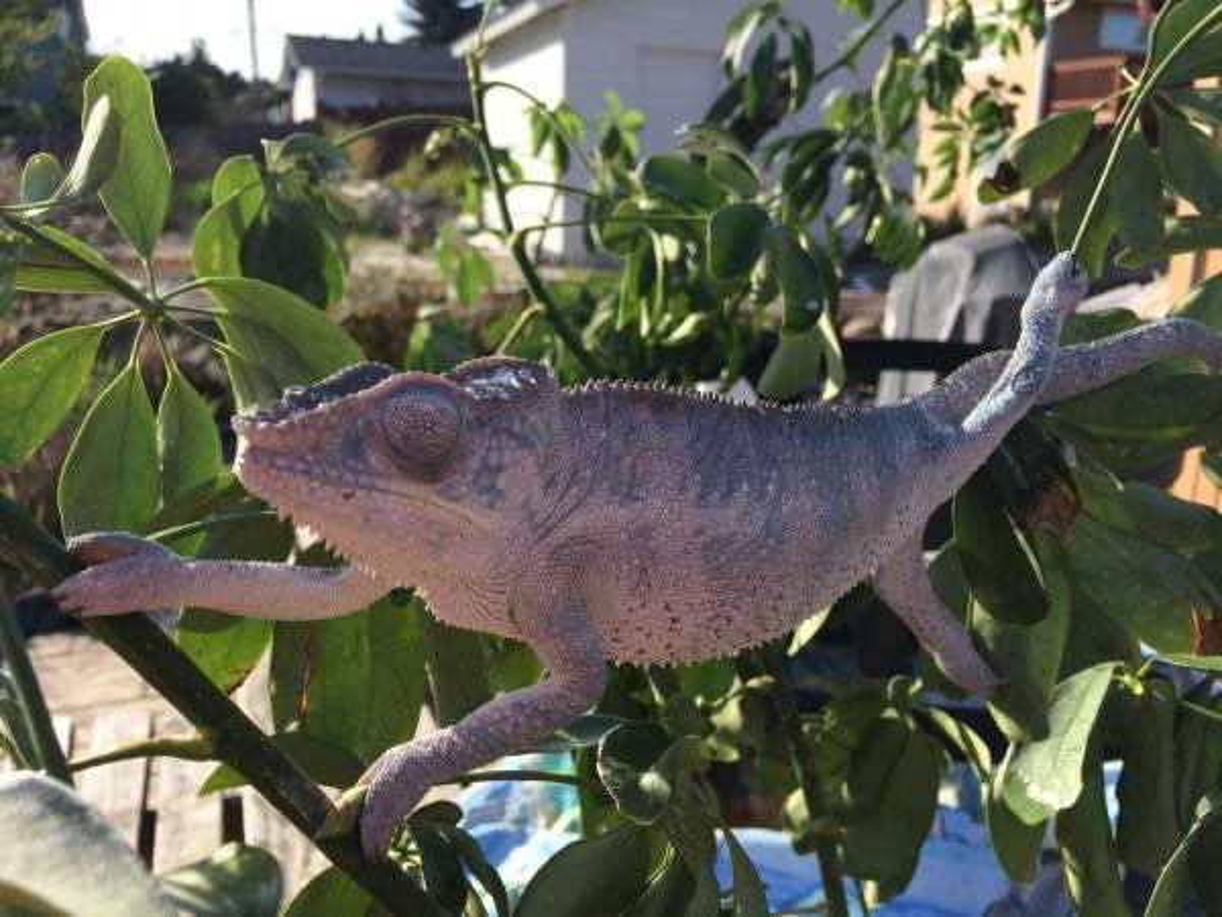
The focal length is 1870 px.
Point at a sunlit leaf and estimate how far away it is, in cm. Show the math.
Location: (135, 157)
Endpoints: (119, 58), (149, 257)
Apparent size = √((149 − 119)² + (257 − 58)²) = 201 px
True size ≈ 5.2 cm
Depth = focal length × true size ÷ apparent size = 1870 × 5.2 ÷ 201 = 48.4 cm
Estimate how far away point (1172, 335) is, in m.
0.466
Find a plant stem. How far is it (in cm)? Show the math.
Location: (508, 217)
Endpoints: (487, 5), (589, 375)
Apparent size = √((589 − 487)² + (375 − 5)²) = 384 px
True size ≈ 12.2 cm
Depth = focal length × true size ÷ apparent size = 1870 × 12.2 ÷ 384 = 59.4 cm
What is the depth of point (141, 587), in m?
0.386
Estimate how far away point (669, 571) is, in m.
0.393
